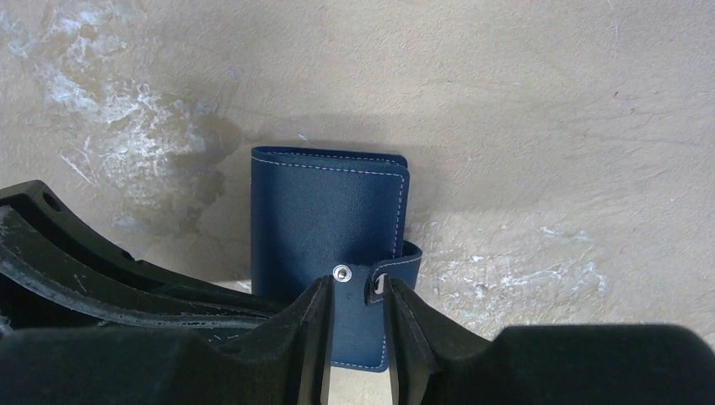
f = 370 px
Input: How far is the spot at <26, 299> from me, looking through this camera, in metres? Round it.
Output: Approximately 0.09 metres.
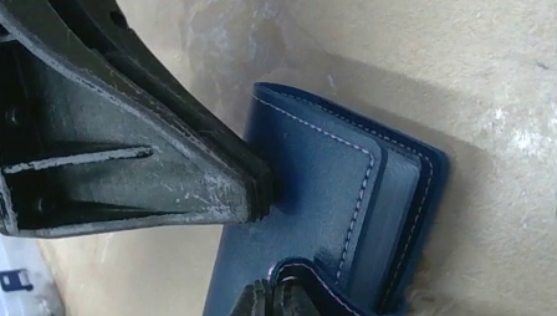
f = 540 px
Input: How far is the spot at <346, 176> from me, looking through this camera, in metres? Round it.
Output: Approximately 0.15 metres.
